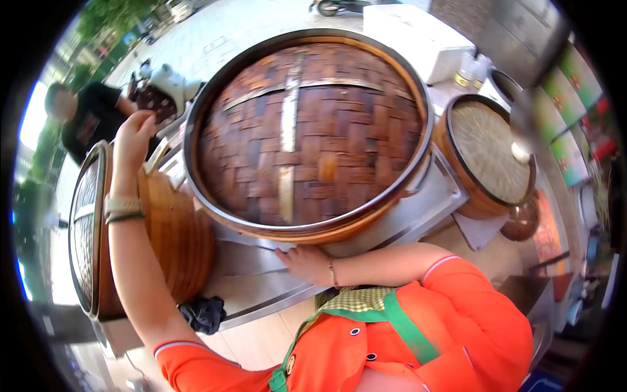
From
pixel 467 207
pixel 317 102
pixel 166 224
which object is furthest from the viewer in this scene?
pixel 467 207

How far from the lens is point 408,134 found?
0.25 m

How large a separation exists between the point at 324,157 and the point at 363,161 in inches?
1.96

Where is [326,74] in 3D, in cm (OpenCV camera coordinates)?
(1.0, -19.6, 26.0)

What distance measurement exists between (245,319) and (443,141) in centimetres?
75.8

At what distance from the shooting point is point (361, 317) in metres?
0.21

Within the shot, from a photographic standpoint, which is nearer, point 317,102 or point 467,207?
point 317,102

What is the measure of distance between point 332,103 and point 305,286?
395 millimetres

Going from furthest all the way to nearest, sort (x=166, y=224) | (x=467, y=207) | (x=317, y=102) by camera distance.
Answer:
(x=467, y=207) → (x=166, y=224) → (x=317, y=102)

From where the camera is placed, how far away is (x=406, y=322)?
0.18 metres

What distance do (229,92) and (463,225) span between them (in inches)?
29.54

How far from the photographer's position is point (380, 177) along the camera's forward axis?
0.805 feet

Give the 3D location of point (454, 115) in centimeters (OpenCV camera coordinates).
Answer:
(43.3, -27.9, 49.1)

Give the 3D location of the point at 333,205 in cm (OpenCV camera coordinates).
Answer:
(1.8, 0.4, 24.5)

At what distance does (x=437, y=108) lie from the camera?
530mm

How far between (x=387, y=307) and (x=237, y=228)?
0.693ft

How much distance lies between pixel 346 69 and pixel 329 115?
0.338 feet

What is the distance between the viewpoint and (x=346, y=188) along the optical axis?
244 millimetres

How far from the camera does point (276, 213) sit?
0.25 meters

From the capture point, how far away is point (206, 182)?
28.5cm

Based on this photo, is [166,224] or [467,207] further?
[467,207]

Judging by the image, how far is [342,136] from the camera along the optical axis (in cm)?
24.6
